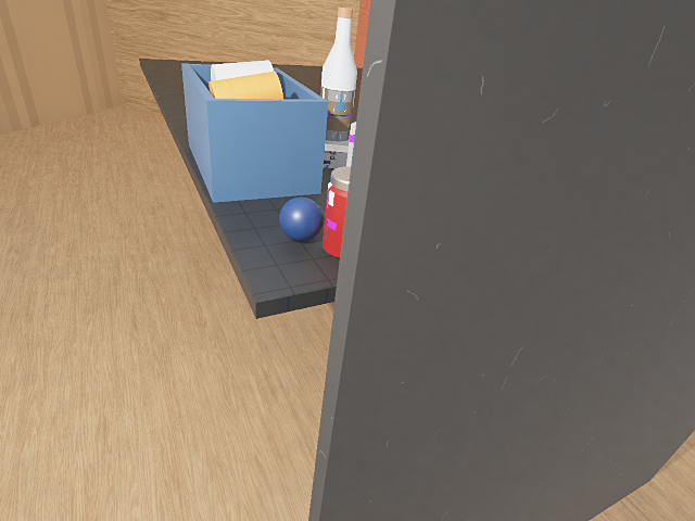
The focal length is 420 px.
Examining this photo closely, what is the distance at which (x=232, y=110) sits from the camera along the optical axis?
0.666m

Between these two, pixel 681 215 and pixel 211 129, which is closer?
pixel 681 215

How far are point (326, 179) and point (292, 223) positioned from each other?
0.941 feet

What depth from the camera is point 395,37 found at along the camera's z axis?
17.7 cm

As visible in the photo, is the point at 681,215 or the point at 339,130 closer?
the point at 681,215

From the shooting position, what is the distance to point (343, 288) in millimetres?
258

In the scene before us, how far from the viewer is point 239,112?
671 millimetres

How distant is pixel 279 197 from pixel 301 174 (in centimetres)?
5.8

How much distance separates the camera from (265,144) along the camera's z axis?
717mm

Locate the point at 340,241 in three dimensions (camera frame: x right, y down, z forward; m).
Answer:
(-0.010, -0.027, 0.604)

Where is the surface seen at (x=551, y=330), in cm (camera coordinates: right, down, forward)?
(18.9, 6.5, 39.4)

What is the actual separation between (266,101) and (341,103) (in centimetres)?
28.5

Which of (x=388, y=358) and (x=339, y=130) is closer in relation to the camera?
(x=388, y=358)

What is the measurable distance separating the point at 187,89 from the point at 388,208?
0.765 meters

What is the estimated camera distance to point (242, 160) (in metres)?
0.715

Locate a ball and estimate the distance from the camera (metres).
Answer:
(301, 218), 0.613 metres

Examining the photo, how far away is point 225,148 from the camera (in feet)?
2.271

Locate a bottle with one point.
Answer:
(340,83)

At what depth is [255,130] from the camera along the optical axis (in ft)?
2.289
